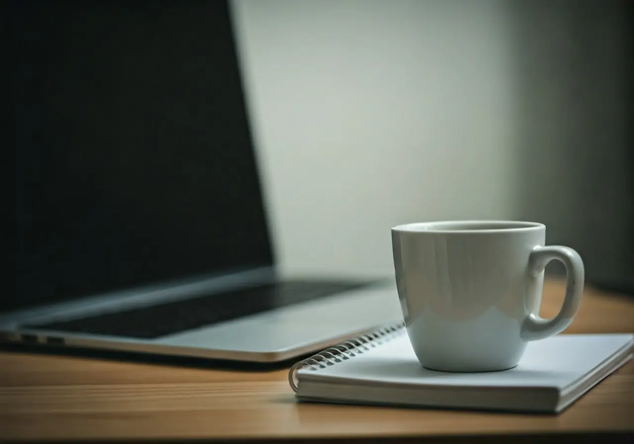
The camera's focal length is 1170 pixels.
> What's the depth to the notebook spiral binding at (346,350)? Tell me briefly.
The depth is 69.4 cm.
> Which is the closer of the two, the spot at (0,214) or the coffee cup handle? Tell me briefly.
The coffee cup handle sits closer.
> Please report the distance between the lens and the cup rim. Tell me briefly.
About 69.7 cm.
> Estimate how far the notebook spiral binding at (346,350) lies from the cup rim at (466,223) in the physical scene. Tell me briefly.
Just about 10.4 cm.
